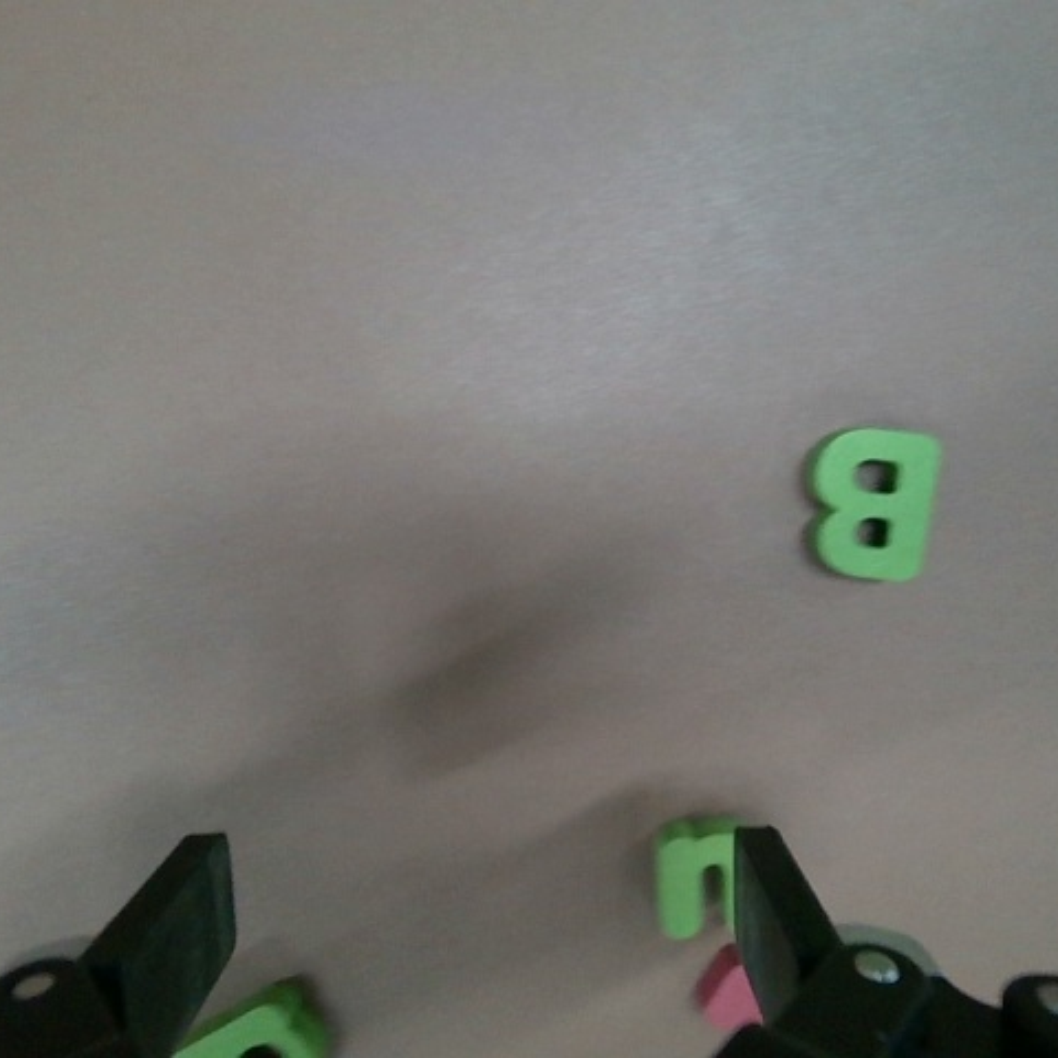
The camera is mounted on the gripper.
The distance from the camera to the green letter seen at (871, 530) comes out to 18.3 cm.
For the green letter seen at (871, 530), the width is 2.4 cm.
